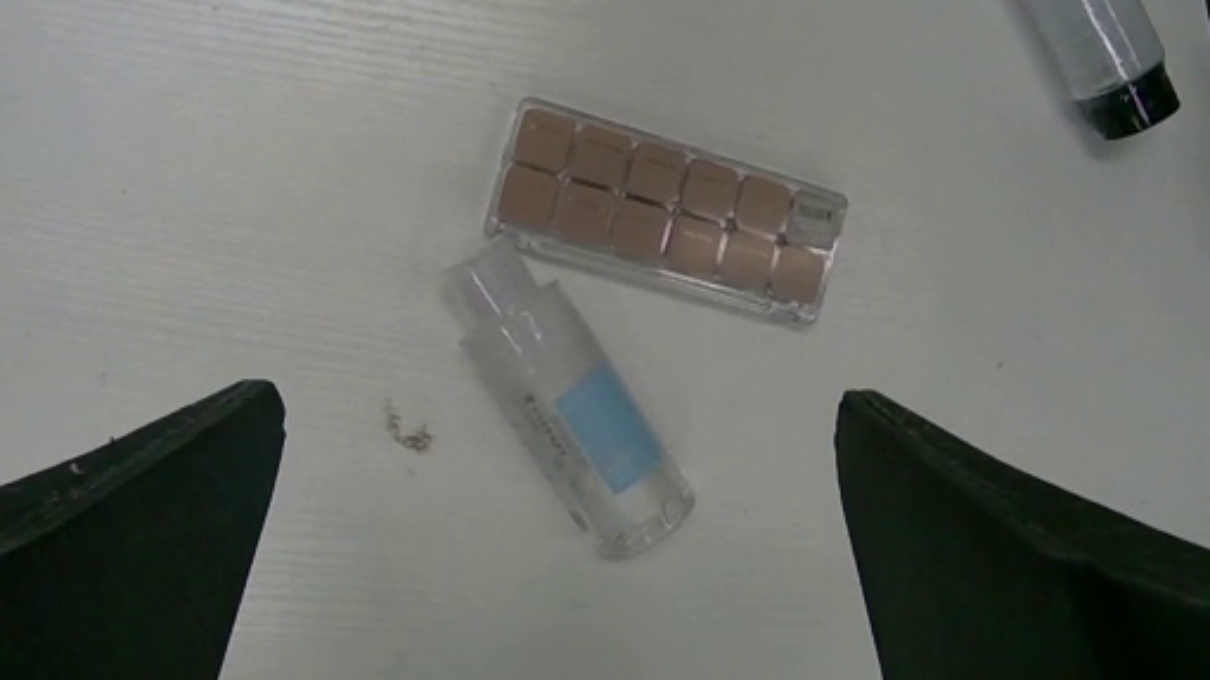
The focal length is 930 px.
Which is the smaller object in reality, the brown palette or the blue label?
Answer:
blue label
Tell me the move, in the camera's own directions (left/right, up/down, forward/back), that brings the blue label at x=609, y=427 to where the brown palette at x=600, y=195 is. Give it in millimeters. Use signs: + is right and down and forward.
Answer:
[-3, -79, +23]
